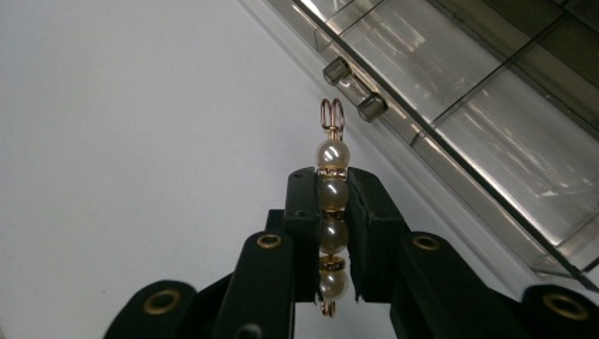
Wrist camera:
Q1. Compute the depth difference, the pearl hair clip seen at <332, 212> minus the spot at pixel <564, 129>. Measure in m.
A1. about -0.051 metres

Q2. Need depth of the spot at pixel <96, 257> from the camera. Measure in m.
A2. about 0.156 metres

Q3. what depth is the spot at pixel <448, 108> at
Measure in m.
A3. about 0.151 metres

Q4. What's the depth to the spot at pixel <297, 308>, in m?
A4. about 0.131 metres

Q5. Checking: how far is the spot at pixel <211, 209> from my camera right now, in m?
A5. about 0.154 metres

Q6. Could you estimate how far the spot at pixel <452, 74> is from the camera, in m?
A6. about 0.155 metres

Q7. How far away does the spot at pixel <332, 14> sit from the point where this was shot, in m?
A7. about 0.173 metres

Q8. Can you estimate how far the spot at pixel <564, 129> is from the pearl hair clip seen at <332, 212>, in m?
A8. about 0.127 metres

